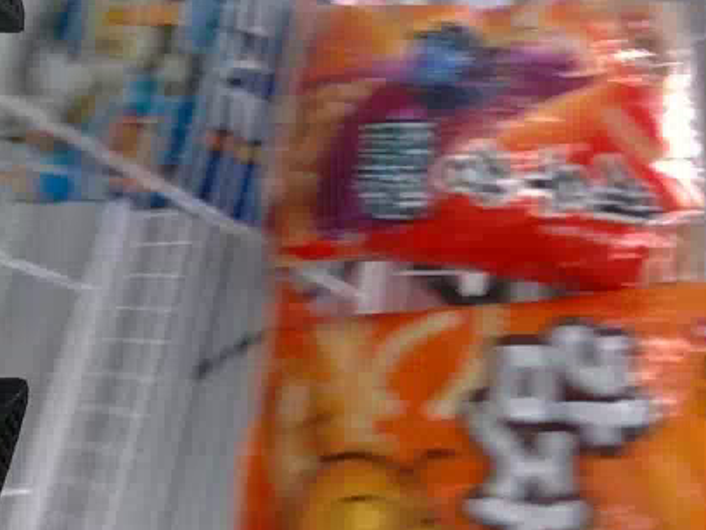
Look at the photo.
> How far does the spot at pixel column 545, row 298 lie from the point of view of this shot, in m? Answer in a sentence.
From the lens, the spot at pixel column 545, row 298 is about 0.308 m away.
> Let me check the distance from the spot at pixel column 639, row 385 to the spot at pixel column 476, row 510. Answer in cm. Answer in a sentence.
Between the spot at pixel column 639, row 385 and the spot at pixel column 476, row 510, the distance is 7.9 cm.
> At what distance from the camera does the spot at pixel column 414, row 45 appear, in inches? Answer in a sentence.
The spot at pixel column 414, row 45 is at a depth of 13.2 in.
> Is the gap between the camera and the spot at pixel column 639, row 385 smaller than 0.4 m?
Yes.
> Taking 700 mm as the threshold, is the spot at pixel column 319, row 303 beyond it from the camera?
No.
